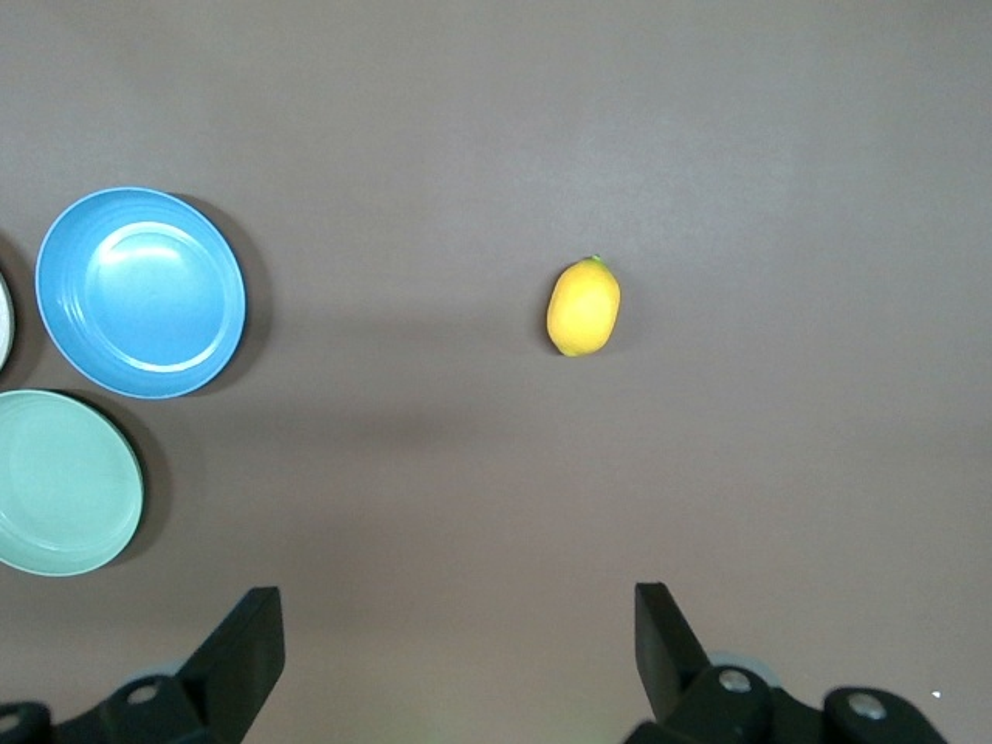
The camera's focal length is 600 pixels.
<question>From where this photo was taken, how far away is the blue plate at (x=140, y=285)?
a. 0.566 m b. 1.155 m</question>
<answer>a</answer>
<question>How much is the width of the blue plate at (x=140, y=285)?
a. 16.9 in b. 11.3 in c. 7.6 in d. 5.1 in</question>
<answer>c</answer>
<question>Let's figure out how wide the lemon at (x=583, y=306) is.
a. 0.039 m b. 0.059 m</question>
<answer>b</answer>
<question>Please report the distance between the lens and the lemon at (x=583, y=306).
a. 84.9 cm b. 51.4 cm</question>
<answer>b</answer>
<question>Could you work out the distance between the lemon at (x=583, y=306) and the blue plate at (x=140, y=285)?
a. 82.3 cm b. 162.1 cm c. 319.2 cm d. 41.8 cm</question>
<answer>d</answer>
